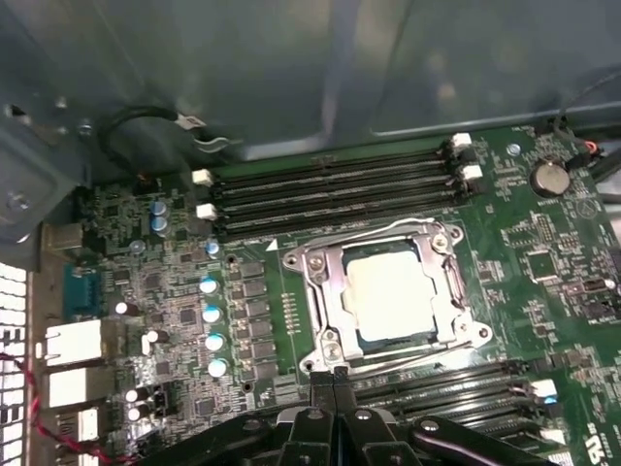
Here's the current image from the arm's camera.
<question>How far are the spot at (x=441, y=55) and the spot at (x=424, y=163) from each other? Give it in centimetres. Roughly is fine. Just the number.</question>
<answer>7</answer>
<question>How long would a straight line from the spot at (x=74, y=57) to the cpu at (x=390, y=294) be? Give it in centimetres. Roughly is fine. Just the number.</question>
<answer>17</answer>
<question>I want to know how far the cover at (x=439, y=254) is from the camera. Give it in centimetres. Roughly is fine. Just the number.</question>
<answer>21</answer>
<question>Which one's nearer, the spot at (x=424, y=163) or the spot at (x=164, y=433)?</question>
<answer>spot at (x=164, y=433)</answer>
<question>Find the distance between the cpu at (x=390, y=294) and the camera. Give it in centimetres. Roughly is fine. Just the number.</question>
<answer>20</answer>
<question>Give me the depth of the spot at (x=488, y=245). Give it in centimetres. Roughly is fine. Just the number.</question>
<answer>22</answer>
